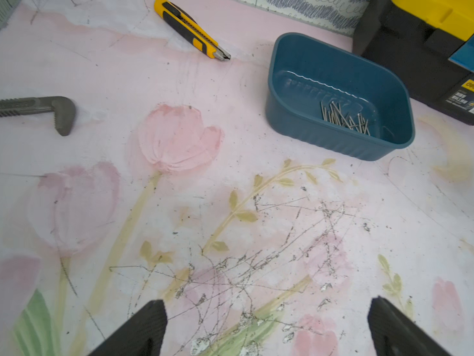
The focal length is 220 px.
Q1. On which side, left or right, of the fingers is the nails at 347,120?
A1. Right.

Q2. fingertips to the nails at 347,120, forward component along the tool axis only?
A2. 348 mm.

